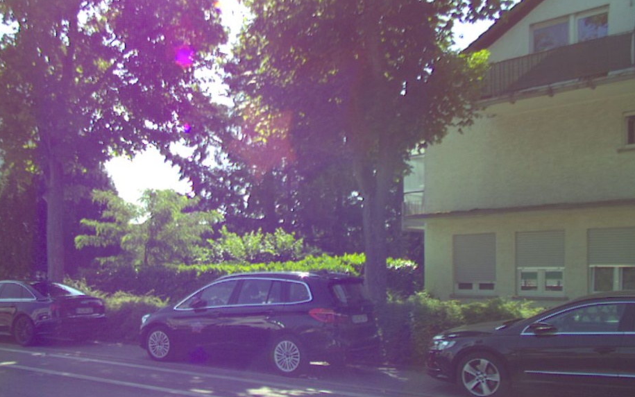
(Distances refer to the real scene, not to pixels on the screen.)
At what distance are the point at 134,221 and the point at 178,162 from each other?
12161mm

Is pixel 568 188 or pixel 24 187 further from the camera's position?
pixel 24 187

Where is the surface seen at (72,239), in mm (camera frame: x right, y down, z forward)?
(-8969, 1421, 24327)

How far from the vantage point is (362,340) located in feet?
36.0

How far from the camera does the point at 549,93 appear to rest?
1851cm

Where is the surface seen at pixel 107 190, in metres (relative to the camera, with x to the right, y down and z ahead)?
(-8.11, -0.35, 26.01)

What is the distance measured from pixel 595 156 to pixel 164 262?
43.5 ft

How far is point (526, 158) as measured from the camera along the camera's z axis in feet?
65.7

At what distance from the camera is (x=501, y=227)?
20.3m

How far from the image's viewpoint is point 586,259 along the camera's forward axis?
1887 cm

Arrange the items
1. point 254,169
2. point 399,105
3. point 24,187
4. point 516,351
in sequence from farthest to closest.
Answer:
1. point 254,169
2. point 24,187
3. point 399,105
4. point 516,351

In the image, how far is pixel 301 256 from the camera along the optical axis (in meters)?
26.0

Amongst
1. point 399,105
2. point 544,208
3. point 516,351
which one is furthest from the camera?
point 544,208

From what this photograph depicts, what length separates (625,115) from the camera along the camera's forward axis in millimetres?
18786

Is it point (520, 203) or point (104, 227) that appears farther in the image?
point (104, 227)

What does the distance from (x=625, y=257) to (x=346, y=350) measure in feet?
34.5

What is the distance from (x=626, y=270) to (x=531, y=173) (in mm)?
3315

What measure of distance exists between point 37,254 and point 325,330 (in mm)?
16447

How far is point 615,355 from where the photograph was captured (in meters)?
8.49

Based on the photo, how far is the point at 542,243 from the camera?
773 inches

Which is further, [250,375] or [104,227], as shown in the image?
[104,227]

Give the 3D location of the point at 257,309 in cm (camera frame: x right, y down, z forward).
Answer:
(-96, 172, 1095)

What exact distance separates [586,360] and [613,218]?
10822 mm
